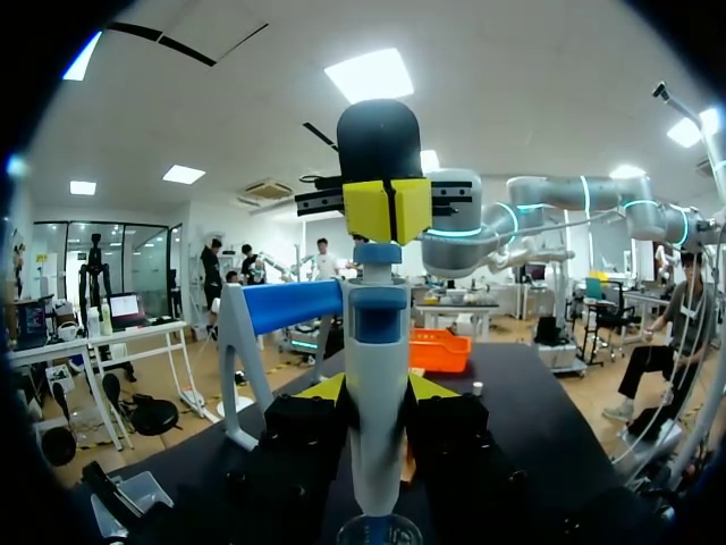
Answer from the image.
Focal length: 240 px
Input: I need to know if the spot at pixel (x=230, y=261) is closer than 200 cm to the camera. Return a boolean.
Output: false
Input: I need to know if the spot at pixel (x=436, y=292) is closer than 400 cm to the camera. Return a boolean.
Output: true
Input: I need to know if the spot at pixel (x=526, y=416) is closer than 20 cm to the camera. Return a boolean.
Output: false
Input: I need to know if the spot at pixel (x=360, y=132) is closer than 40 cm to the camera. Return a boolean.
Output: true
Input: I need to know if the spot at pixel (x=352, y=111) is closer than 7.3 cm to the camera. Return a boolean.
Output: false
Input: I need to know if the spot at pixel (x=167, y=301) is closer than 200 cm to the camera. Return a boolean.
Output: false
